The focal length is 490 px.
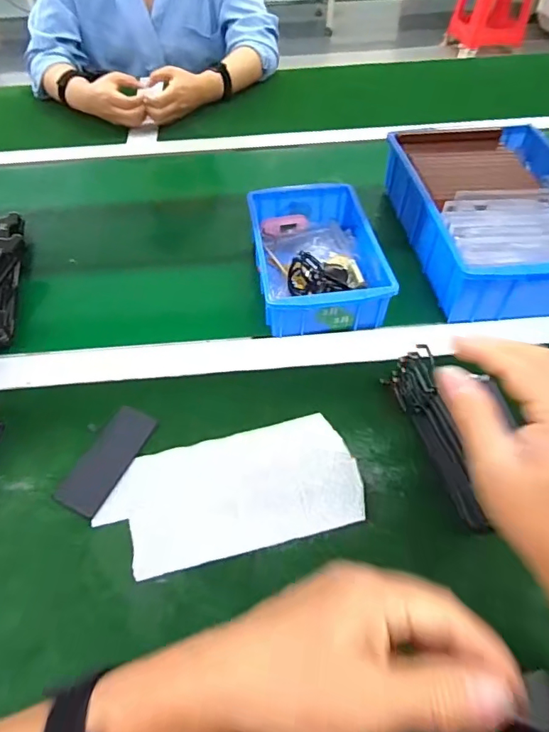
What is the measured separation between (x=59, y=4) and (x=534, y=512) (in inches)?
44.11

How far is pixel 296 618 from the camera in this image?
234 millimetres

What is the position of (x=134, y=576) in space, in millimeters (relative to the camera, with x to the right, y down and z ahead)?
(-107, 149, 388)

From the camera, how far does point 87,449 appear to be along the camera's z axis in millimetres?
446

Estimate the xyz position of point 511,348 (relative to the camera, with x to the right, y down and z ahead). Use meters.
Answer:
(0.134, -0.015, 0.293)

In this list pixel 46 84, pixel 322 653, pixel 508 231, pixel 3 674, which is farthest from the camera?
pixel 46 84

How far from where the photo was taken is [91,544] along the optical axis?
1.315 feet

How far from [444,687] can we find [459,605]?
0.039 m

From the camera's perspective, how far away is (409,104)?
0.956 m

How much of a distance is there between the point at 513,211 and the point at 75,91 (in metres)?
0.747

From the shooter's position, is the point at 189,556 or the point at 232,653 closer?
the point at 232,653

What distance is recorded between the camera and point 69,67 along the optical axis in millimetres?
845

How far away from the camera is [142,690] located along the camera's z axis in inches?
9.19

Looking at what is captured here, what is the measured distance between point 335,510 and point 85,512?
0.663ft

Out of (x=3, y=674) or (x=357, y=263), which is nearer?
(x=3, y=674)

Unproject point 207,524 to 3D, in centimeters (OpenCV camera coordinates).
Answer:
(-5.6, 11.9, 41.4)

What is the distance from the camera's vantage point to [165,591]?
385 millimetres

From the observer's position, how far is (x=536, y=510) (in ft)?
0.882

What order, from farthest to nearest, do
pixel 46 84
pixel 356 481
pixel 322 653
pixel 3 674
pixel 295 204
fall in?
pixel 46 84 → pixel 295 204 → pixel 356 481 → pixel 3 674 → pixel 322 653

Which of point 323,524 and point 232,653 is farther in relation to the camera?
point 323,524

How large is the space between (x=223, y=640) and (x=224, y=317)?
70.6 cm

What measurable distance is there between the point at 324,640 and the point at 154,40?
3.628 feet

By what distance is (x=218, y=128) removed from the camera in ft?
2.759
